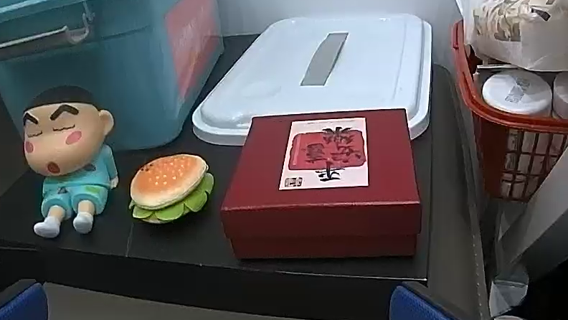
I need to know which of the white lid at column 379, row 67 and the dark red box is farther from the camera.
The white lid
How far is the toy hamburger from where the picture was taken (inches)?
Roughly 13.6 inches
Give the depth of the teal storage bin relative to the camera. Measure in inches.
Roughly 15.3 inches
